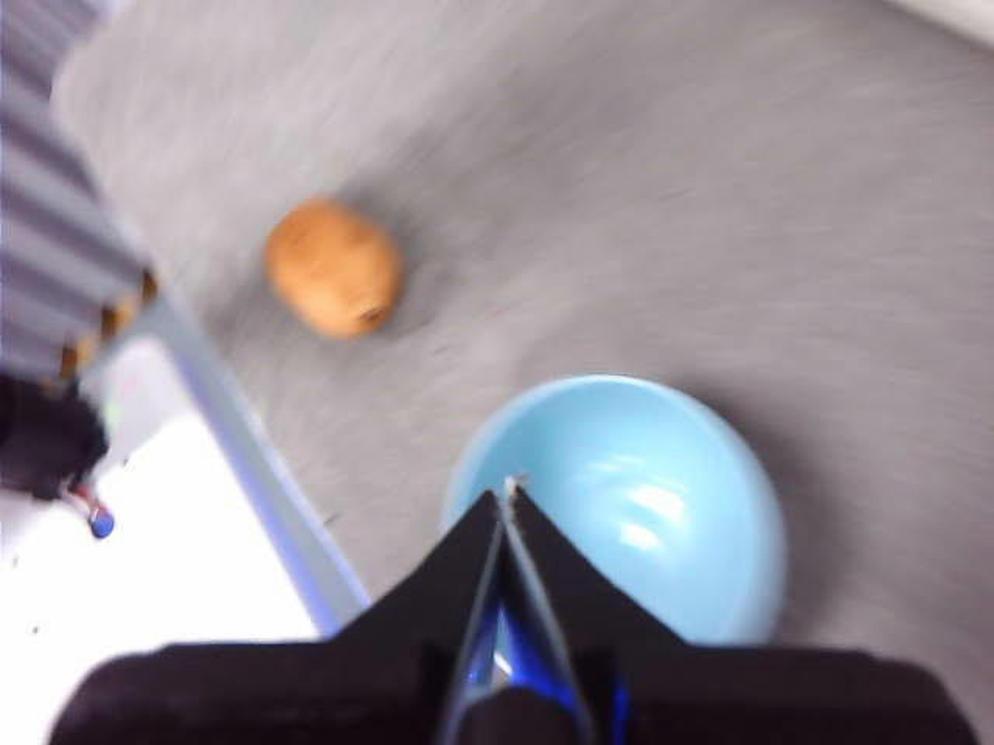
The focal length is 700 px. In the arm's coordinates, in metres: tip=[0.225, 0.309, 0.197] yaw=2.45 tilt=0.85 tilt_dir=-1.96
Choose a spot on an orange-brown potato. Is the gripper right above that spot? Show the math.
Orange-brown potato: pixel (333, 264)
Where the gripper would land: (648, 610)
Offset right in the picture ~ -0.144 m
Offset up in the picture ~ 0.171 m
Picture right, in the arm's axes = (cos(yaw), sin(yaw)) = (cos(2.45), sin(2.45)) = (-0.770, 0.638)
Picture up, in the arm's axes = (-sin(yaw), cos(yaw)) = (-0.638, -0.770)
Move = offset right * picture right + offset up * picture up = -0.144 * (-0.770, 0.638) + 0.171 * (-0.638, -0.770) = (0.002, -0.224) m
Goal = tip + move = (0.225, 0.309) + (0.002, -0.224) = (0.227, 0.085) m
Length of the move = sqrt(0.002**2 + (-0.224)**2) = 0.224 m
Lined up (within 0.02 m)? 0.224 >= 0.02, so no
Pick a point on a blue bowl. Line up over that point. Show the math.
Blue bowl: pixel (654, 488)
Where the gripper would land: (648, 610)
Offset right in the picture ~ 0.007 m
Offset up in the picture ~ 0.051 m
Picture right, in the arm's axes = (cos(yaw), sin(yaw)) = (cos(2.45), sin(2.45)) = (-0.770, 0.638)
Picture up, in the arm's axes = (-sin(yaw), cos(yaw)) = (-0.638, -0.770)
Move = offset right * picture right + offset up * picture up = 0.007 * (-0.770, 0.638) + 0.051 * (-0.638, -0.770) = (-0.038, -0.035) m
Goal = tip + move = (0.225, 0.309) + (-0.038, -0.035) = (0.187, 0.274) m
Length of the move = sqrt((-0.038)**2 + (-0.035)**2) = 0.052 m
Already lined up (within 0.02 m)? 0.052 >= 0.02, so no
